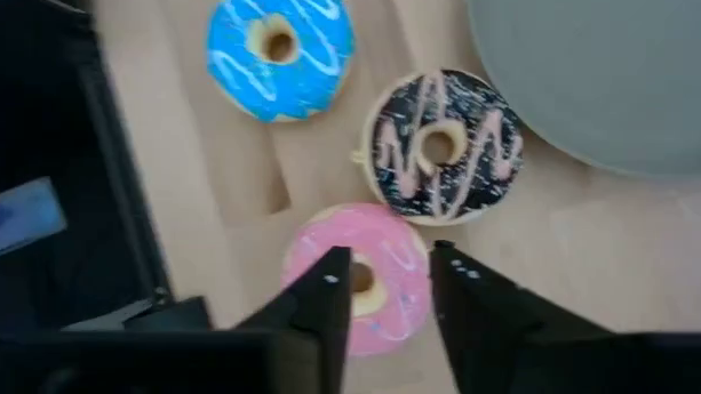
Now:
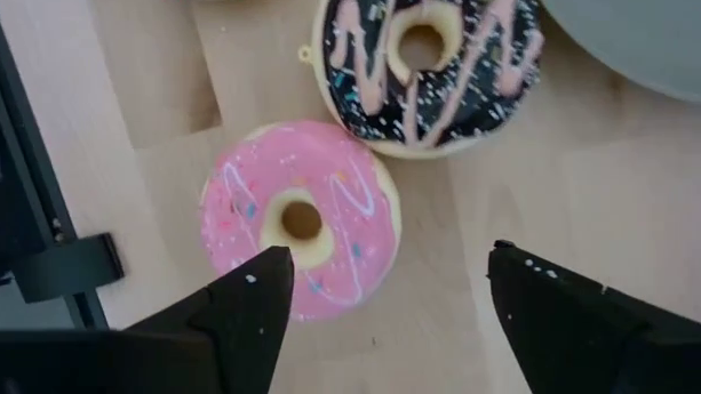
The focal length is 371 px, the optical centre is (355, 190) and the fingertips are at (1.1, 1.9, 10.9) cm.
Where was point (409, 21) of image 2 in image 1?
[429, 131]
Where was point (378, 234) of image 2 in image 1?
[418, 284]
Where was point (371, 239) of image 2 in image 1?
[413, 288]
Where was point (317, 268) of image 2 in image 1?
[374, 313]
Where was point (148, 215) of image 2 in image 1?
[234, 280]
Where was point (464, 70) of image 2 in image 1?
[471, 164]
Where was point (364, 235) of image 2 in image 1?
[408, 286]
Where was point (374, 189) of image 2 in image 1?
[413, 250]
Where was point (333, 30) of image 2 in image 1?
[378, 143]
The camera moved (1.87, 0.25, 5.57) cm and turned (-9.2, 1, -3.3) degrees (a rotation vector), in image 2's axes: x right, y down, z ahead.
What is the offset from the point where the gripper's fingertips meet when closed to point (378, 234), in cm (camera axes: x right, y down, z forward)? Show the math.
Match in image 1: (418, 284)
Lens distortion: small
Without the rotation = (418, 284) rotated by (9.2, -1, 3.3) degrees = (406, 226)
Shift in x = 406 - 378 = 28 px
Pixels from centre = 406 - 355 = 51 px
Depth = (focal length * move right - pixels from centre * move ahead) / shift = (371 * 1.87 - 51 * 5.57) / 28 = (693.77 - 284.07) / 28 = 409.7 / 28 = 14.6 cm
Right of the camera = (x - centre x) * depth / focal length = (378 - 355) * 14.6 / 371 = 0.9 cm
Down from the camera = (y - centre y) * depth / focal length = (234 - 190) * 14.6 / 371 = 1.7 cm
Offset = (right, down, depth) - fingertips = (0.9, 1.7, 14.6) - (1.1, 1.9, 10.9) = (-0.2, -0.2, 3.7) cm
Between the fingers? no
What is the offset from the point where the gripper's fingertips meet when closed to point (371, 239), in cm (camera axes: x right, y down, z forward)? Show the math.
Match in image 1: (413, 288)
Lens distortion: small
Without the rotation = (413, 288) rotated by (9.2, -1, 3.3) degrees = (401, 229)
Shift in x = 401 - 371 = 30 px
Pixels from centre = 401 - 355 = 46 px
Depth = (focal length * move right - pixels from centre * move ahead) / shift = (371 * 1.87 - 46 * 5.57) / 30 = (693.77 - 256.22) / 30 = 437.55 / 30 = 14.6 cm
Right of the camera = (x - centre x) * depth / focal length = (371 - 355) * 14.6 / 371 = 0.6 cm
Down from the camera = (y - centre y) * depth / focal length = (239 - 190) * 14.6 / 371 = 1.9 cm
Offset = (right, down, depth) - fingertips = (0.6, 1.9, 14.6) - (1.1, 1.9, 10.9) = (-0.5, 0.0, 3.7) cm
Between the fingers? no
